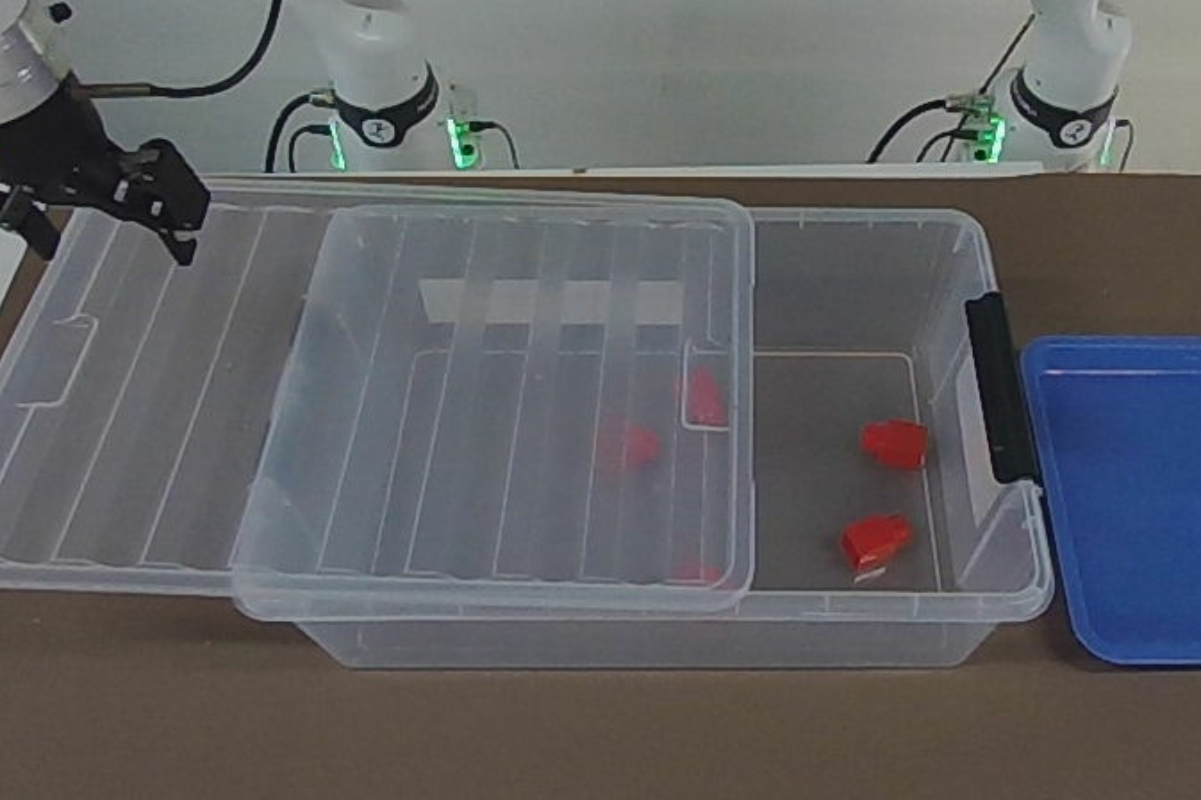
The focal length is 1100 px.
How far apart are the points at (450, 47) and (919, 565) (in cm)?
129.9
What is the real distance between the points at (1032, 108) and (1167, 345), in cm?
38.1
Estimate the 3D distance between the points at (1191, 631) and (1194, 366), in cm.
28.0
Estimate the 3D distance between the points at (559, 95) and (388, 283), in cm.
110.4
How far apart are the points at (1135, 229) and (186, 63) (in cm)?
154.0
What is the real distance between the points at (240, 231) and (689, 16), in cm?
106.8
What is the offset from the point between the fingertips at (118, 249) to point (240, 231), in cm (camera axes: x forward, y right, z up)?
17.5, 0.4, 3.7
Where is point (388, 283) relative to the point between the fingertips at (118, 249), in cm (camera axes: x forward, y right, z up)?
17.4, 12.9, -0.6
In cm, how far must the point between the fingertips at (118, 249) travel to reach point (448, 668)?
40.7
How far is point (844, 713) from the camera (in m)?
0.893
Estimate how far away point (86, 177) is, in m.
0.657
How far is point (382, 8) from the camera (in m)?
1.207
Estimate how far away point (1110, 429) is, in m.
1.050
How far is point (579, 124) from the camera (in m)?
1.982
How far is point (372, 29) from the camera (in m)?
1.198
